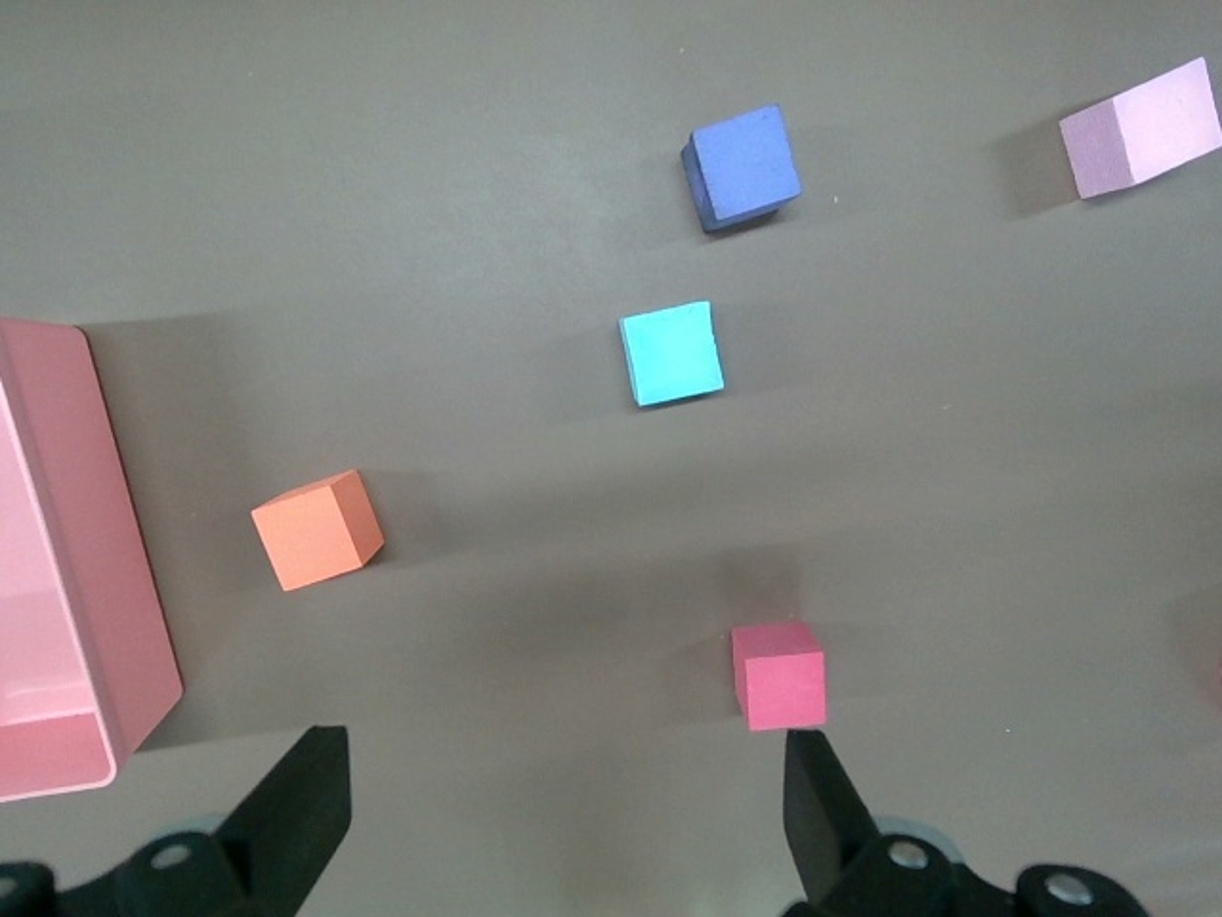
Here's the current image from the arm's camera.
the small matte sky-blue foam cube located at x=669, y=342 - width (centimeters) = 5.9
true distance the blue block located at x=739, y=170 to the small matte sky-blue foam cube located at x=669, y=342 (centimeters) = 11.8
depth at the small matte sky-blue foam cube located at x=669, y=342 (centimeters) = 49.8
